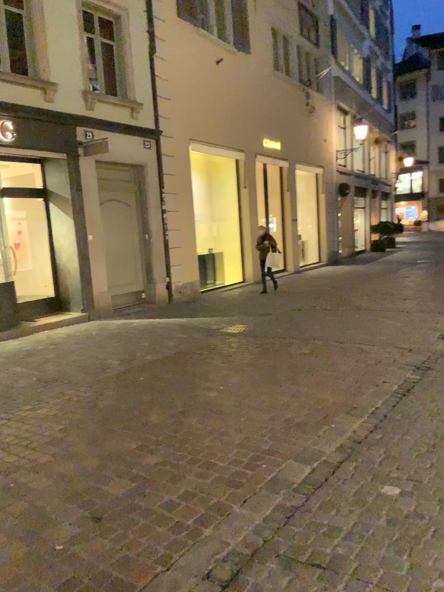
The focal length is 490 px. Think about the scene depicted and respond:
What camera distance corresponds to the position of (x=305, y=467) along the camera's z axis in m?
2.84

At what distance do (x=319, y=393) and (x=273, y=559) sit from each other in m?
2.18

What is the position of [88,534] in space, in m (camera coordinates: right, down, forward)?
(-0.62, 1.14, 2.29)

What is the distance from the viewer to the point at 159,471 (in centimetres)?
286

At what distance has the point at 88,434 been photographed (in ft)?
11.4

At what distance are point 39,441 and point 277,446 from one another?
1654 mm

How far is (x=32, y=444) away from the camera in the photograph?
3.38 meters

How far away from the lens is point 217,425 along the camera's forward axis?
3.52 meters

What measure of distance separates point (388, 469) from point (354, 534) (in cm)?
68

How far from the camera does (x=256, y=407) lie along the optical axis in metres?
3.86

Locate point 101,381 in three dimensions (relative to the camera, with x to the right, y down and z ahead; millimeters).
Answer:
(-1156, 892, 4746)

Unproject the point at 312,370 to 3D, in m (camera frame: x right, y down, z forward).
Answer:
(0.90, 0.79, 4.81)

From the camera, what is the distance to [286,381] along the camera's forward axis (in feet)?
14.7

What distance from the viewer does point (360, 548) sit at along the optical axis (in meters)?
2.07

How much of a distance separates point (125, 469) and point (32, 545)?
75 cm

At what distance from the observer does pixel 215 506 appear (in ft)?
8.11
